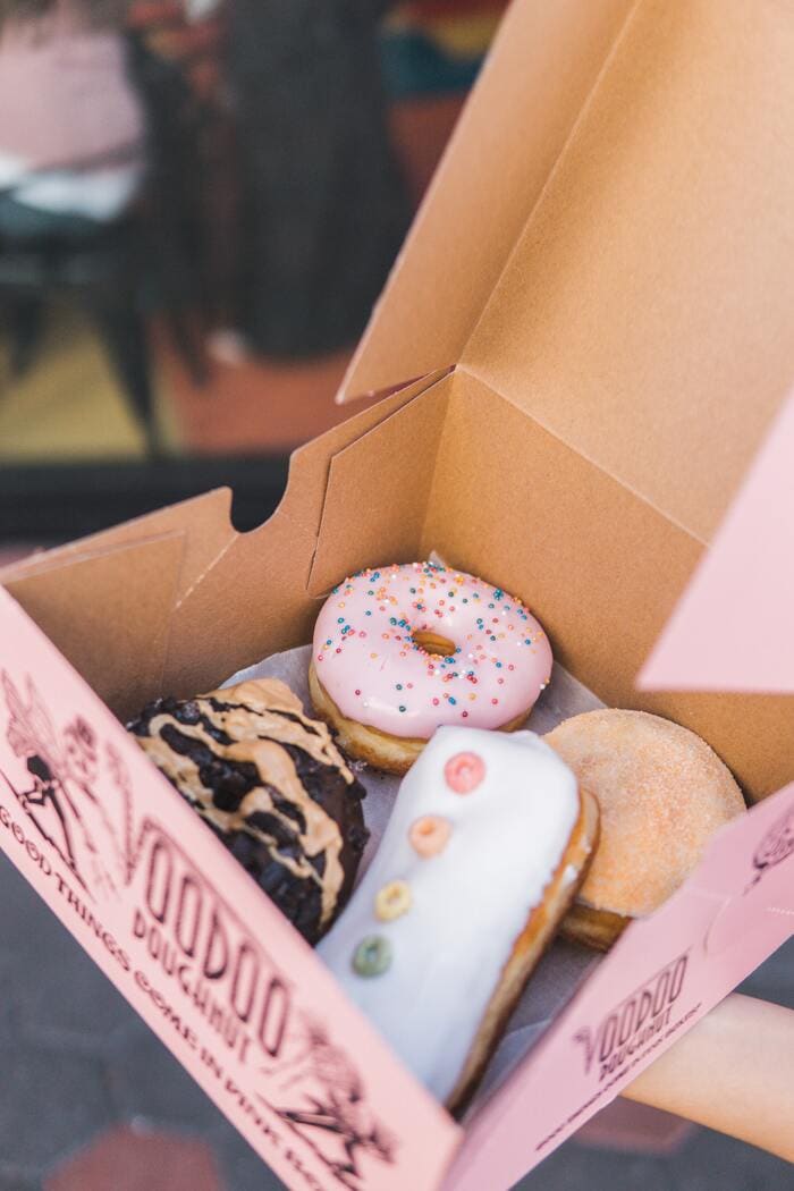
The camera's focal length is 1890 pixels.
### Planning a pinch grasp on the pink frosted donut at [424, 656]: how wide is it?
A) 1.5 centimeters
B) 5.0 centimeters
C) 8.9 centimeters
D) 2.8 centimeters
C

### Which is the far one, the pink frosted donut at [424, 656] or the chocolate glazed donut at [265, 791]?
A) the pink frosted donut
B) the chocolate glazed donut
A

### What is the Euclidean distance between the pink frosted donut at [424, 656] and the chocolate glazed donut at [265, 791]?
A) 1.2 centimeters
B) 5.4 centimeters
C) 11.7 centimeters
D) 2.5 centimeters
C

